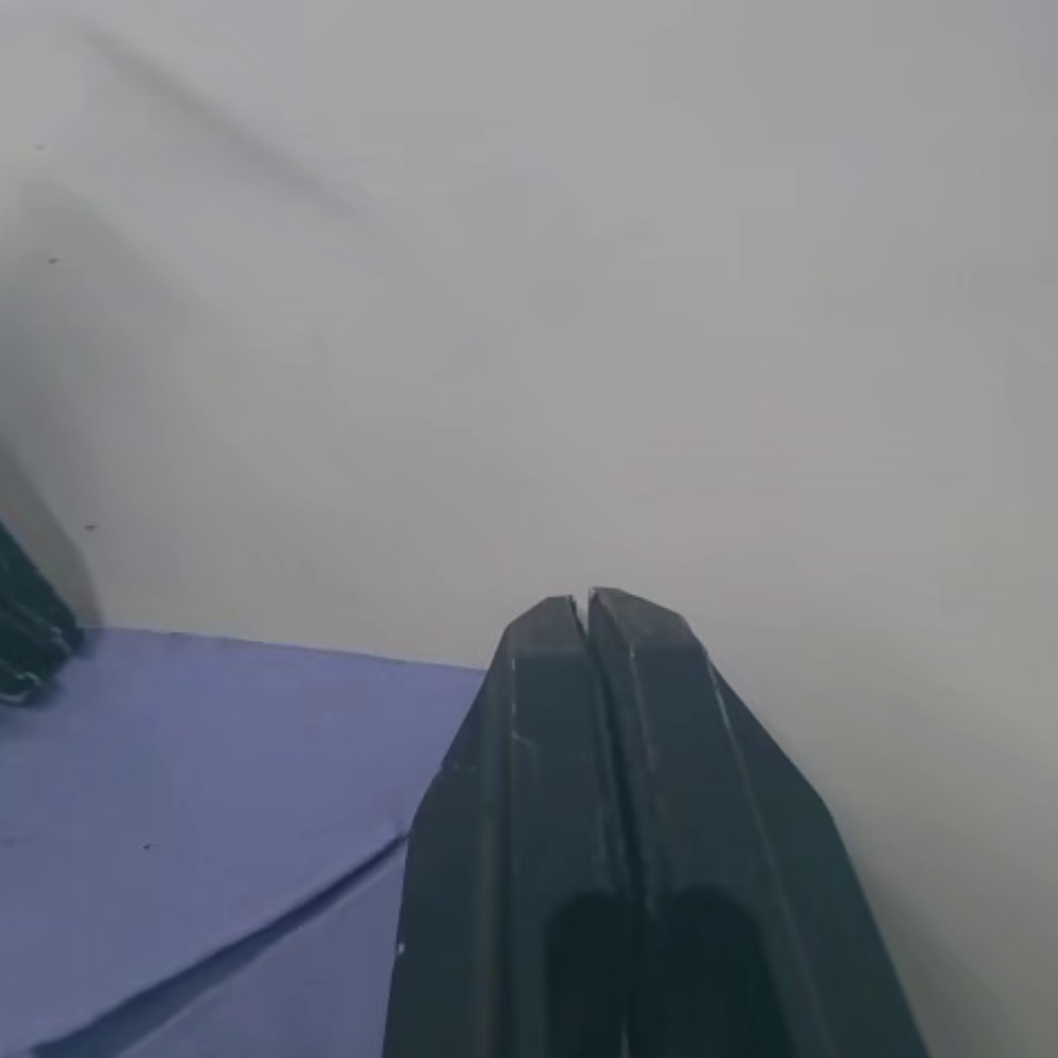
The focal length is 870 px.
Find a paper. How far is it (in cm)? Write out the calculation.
Location: (67, 827)
Edge pixels: (140, 633), (140, 992)
Size in the image = 992 − 633 = 359 px
Real size ≈ 3.9 cm
Distance from the camera = focal length × real size ÷ size in the image = 870 × 3.9 ÷ 359 = 9.5 cm
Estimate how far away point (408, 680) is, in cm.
9.9
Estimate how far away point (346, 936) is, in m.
0.084
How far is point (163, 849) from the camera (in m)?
0.089
